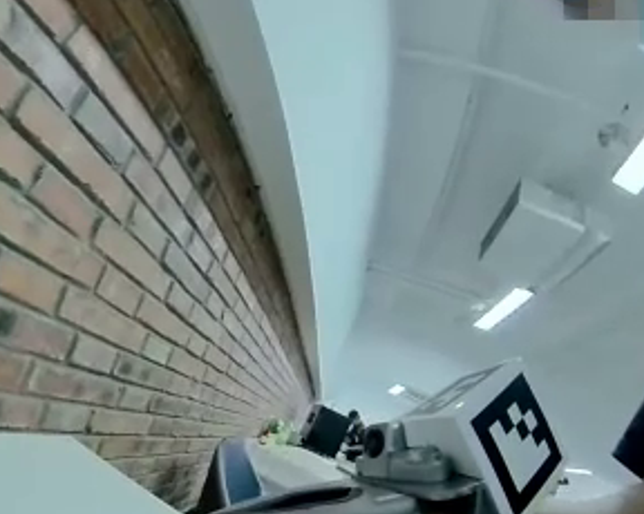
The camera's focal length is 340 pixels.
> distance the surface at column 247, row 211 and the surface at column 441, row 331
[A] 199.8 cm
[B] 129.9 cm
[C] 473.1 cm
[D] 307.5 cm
C
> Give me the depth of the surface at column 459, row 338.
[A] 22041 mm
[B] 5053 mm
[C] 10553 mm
B
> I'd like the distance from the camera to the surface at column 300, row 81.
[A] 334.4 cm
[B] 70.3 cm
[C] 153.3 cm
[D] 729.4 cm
B
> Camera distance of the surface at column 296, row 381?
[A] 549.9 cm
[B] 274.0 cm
B
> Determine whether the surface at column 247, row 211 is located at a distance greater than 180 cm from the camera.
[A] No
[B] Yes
A
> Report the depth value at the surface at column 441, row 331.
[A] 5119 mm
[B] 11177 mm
A
